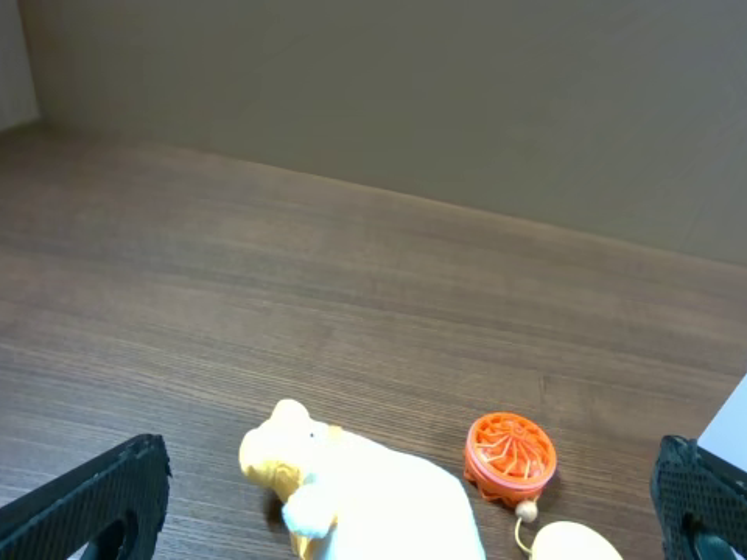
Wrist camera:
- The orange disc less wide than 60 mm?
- yes
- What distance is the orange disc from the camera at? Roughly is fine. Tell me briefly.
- Approximately 283 mm.
